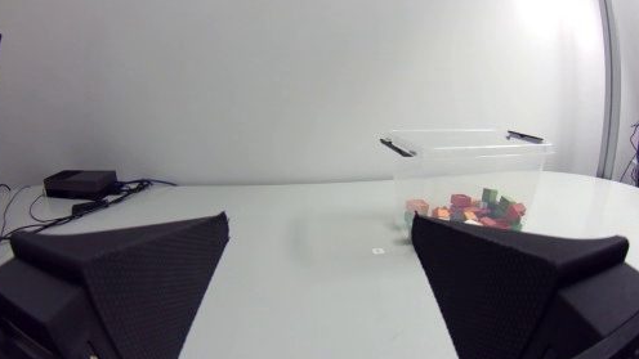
Query: From the camera, how far is the point at (354,276)?
Result: ~15.7 in.
Query: Give me the range from the camera to the container near (467,175).
Result: ~15.3 in.
Query: Along the viewing direction, how far away is the point at (468,169)?
Result: ~15.2 in.
Query: For the point at (474,63) and the point at (457,210), which is farther from the camera?
Result: The point at (474,63).
Query: I'm wondering how far the point at (187,75) is from the container near (467,175).
Result: ~28.0 in.
Query: What depth would a depth sensor at the camera report for the point at (187,75)?
Result: ~27.6 in.
Query: What depth would a depth sensor at the camera report for the point at (183,188)?
Result: ~30.0 in.
